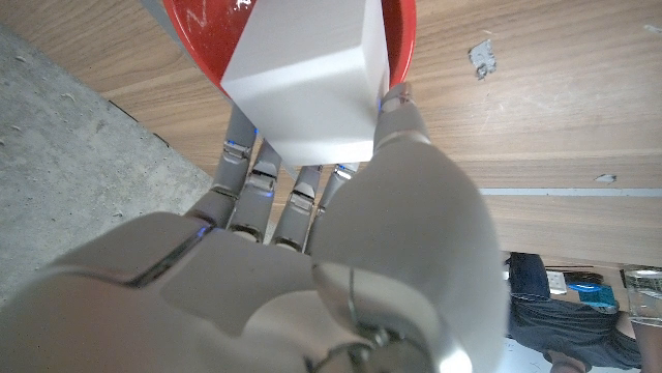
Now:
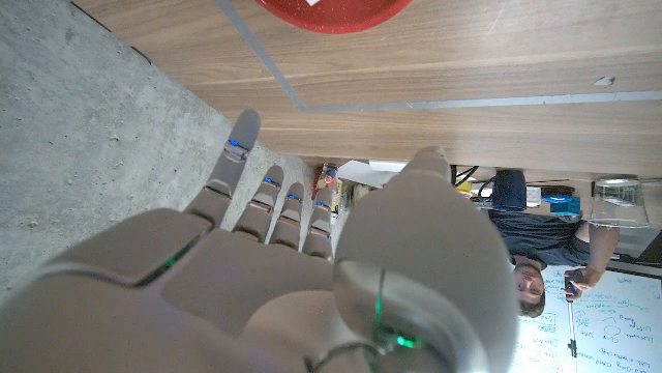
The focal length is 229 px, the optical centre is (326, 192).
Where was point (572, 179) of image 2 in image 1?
[597, 266]
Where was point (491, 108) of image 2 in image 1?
[494, 196]
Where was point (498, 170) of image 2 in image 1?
[511, 253]
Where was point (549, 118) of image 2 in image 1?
[556, 208]
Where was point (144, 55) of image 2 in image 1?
[163, 140]
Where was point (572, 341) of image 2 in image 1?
out of view
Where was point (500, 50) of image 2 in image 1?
[493, 147]
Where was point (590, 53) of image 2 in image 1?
[584, 153]
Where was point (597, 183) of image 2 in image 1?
[627, 273]
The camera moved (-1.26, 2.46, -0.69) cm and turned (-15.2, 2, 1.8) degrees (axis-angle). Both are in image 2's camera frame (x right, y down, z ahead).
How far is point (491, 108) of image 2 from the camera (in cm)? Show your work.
Match in image 1: (494, 196)
Lens distortion: small, but non-square pixels can throw off triangulation
Depth: about 35.0 cm
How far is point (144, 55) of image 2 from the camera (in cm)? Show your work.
Match in image 1: (163, 140)
Lens distortion: small, but non-square pixels can throw off triangulation
Depth: about 36.7 cm
